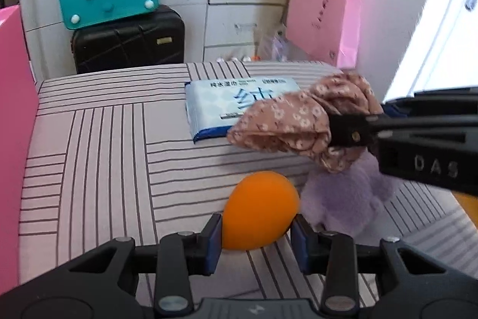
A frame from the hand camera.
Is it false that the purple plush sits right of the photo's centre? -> no
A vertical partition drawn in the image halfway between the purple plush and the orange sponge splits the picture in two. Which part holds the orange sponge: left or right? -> left
